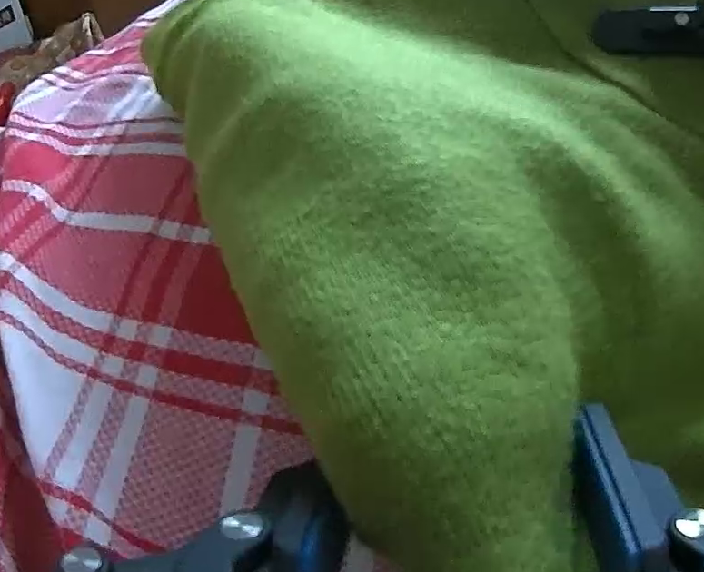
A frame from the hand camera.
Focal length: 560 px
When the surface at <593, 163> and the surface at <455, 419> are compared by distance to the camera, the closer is the surface at <455, 419>.
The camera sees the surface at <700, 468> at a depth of 10.4 cm.
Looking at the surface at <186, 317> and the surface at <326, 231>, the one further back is the surface at <186, 317>.
